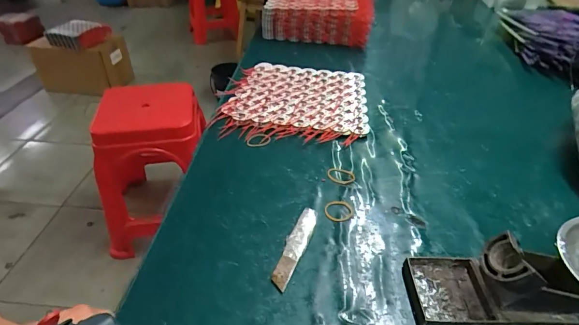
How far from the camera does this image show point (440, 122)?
0.600 m

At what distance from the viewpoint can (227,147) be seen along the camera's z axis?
51.4cm

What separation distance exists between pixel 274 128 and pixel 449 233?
10.98 inches

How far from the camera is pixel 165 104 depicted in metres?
1.064

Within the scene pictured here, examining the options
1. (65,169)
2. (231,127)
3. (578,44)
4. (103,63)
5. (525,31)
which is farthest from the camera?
(103,63)

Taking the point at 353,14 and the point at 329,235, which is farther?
the point at 353,14

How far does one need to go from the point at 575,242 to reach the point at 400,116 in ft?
0.997

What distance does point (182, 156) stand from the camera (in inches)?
39.54

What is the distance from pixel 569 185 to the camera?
1.595 feet

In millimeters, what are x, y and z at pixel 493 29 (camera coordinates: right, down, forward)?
(618, -405, 1109)

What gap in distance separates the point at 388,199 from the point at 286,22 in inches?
20.82

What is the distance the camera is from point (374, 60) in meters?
0.797

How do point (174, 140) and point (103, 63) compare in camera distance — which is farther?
point (103, 63)

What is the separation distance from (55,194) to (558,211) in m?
1.529

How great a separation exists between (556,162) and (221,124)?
19.49 inches

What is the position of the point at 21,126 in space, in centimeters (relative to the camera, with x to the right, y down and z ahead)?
(-135.3, -18.4, 184.6)

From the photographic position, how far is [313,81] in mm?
669

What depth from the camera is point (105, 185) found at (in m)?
1.061

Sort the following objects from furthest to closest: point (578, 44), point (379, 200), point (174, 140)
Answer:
point (174, 140)
point (578, 44)
point (379, 200)

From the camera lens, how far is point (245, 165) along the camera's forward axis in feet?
1.600

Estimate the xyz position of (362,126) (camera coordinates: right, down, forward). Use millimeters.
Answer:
(114, -56, 568)

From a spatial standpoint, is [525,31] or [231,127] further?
[525,31]

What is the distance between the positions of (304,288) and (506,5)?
3.519ft
